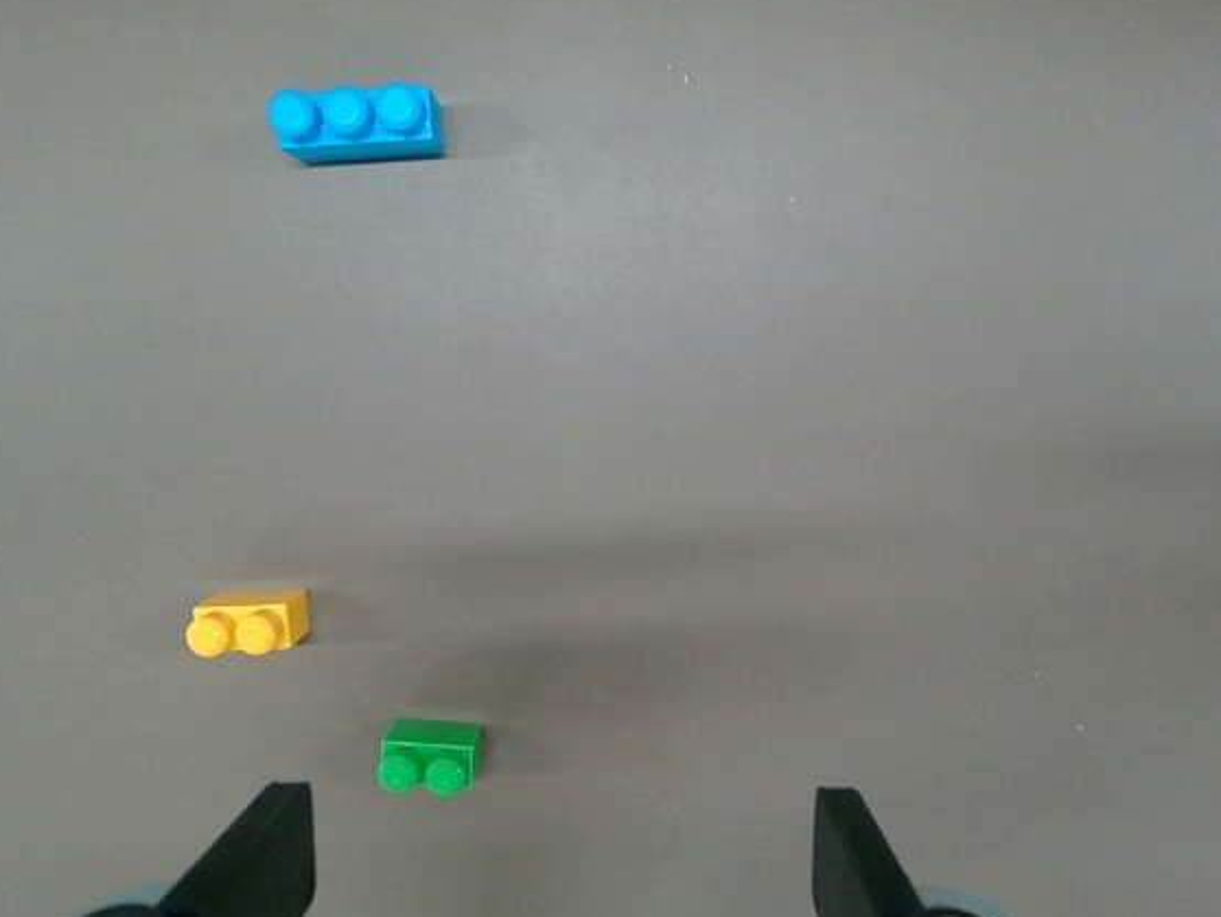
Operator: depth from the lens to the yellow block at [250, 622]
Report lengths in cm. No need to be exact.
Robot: About 55 cm
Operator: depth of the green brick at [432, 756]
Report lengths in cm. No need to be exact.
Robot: About 57 cm
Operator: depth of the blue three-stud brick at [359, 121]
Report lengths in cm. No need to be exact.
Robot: About 50 cm
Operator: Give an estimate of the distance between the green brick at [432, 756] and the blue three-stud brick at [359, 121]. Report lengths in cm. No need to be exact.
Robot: About 41 cm
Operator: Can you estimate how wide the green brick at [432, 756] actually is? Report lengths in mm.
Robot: About 66 mm
